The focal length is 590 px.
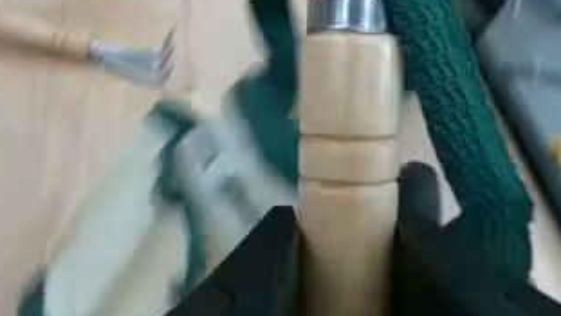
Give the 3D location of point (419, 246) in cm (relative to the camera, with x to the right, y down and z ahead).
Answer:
(2.1, 1.3, 8.8)

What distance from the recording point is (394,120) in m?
0.097

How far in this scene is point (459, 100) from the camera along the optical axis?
0.098 meters

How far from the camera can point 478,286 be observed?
0.243ft

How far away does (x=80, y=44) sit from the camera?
0.413m

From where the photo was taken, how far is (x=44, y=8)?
1.441ft

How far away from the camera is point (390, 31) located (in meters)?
0.096

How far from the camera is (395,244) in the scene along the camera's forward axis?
95mm

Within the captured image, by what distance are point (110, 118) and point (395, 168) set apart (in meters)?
0.326

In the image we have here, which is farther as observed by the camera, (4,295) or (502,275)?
(4,295)

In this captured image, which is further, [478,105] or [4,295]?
[4,295]

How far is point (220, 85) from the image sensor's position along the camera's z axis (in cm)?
45.2

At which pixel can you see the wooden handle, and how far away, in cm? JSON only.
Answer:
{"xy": [345, 192], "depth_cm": 9.4}

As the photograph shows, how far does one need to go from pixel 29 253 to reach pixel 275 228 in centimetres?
26.1

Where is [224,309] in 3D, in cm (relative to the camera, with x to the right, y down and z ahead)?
(-0.6, 1.7, 6.9)

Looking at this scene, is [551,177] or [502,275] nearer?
[502,275]

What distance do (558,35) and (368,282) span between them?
9.590 ft
